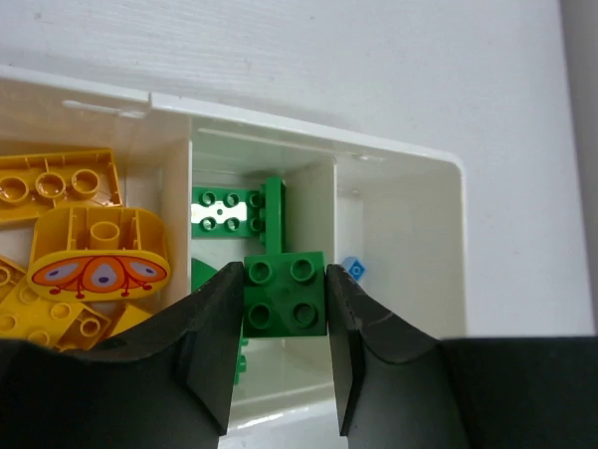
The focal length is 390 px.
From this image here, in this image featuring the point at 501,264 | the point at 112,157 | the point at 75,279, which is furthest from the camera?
the point at 501,264

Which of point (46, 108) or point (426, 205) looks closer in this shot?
point (46, 108)

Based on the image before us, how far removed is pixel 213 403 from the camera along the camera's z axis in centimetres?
9.8

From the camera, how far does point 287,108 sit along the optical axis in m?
0.300

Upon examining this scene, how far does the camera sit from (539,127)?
496mm

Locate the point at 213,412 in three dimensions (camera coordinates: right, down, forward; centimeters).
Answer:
(-2.1, 4.7, 9.6)

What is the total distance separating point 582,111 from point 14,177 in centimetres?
67.8

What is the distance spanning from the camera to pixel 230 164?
23.7cm

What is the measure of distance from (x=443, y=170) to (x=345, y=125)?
0.101 m

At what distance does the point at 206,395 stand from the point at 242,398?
10.9cm

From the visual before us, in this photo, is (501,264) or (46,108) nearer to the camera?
(46,108)

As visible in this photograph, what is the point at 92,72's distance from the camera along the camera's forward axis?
0.232m

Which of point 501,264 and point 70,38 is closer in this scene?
point 70,38

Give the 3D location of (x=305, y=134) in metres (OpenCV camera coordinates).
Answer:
(0.004, -0.045, 0.195)

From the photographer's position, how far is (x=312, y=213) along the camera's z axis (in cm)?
24.9

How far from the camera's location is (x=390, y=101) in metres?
0.358

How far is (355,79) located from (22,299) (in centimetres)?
28.7

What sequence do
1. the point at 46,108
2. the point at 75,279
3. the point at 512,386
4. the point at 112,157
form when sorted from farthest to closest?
the point at 112,157
the point at 75,279
the point at 46,108
the point at 512,386

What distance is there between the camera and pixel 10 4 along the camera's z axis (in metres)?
0.214

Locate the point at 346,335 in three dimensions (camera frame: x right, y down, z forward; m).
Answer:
(0.011, 0.026, 0.091)

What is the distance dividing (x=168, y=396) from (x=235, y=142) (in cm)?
15.3

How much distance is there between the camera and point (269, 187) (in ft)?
0.819

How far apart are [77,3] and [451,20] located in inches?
14.09
